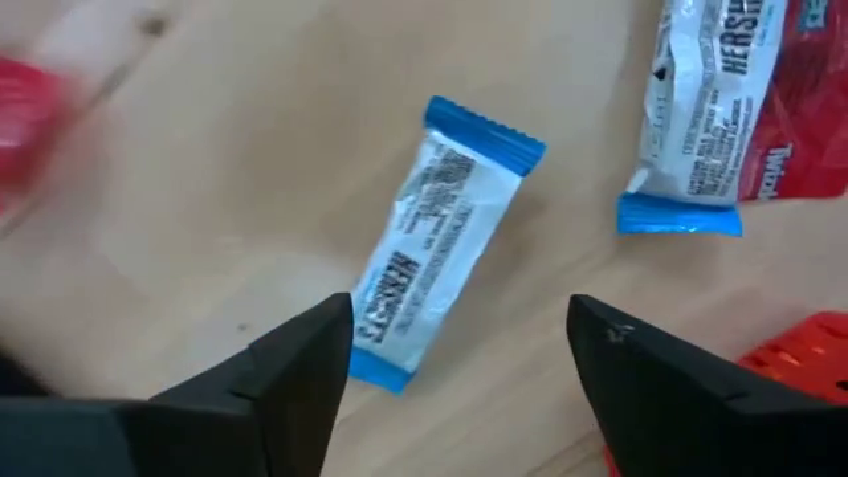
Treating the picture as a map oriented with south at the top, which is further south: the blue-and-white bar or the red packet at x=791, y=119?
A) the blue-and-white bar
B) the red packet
B
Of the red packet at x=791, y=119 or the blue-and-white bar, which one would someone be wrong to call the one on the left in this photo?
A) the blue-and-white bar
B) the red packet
B
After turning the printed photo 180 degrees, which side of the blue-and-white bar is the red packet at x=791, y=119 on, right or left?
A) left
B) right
A
